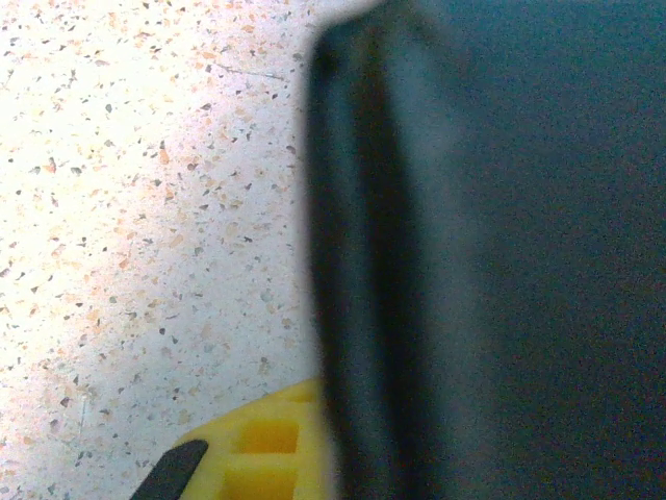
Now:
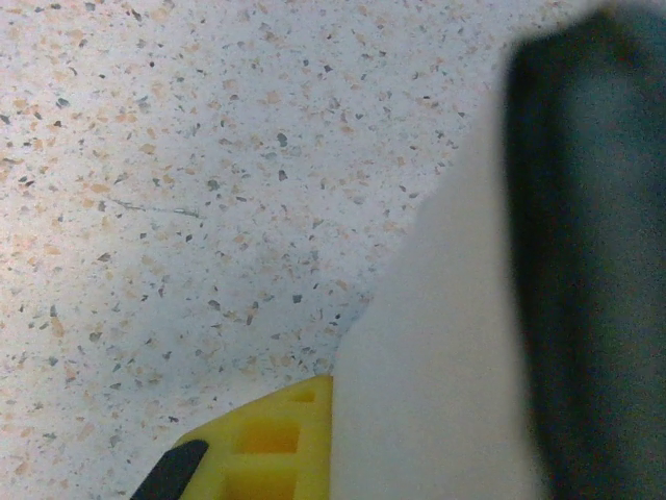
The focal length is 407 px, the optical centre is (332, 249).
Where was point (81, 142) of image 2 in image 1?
[198, 23]
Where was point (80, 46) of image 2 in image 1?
out of view
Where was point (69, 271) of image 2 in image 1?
[178, 115]
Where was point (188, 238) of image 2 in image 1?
[274, 96]
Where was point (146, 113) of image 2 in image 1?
[249, 4]
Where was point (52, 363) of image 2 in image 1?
[156, 183]
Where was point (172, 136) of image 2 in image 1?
[268, 21]
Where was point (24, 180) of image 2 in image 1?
[153, 48]
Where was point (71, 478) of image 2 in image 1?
[160, 277]
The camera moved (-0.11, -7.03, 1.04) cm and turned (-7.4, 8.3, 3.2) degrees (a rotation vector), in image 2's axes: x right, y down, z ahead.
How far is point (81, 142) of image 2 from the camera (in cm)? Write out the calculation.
In image 1: (198, 23)
Lens distortion: small
With the camera's turn undone = (198, 23) rotated by (7.4, -8.3, -3.2) degrees = (97, -59)
Parallax in y = -59 − 142 = -201 px
Pixels from centre = -59 − 249 = -308 px
Depth = (focal length × move down − pixels from centre × move ahead) ÷ parallax = (407 × (-7.03) − (-308) × 1.04) ÷ (-201) = (-2861.21 − (-320.32)) ÷ (-201) = -2540.89 ÷ (-201) = 12.6 cm
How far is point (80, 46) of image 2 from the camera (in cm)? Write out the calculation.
In image 1: out of view, so can't triangulate
Estimated depth ≈ 12.7 cm
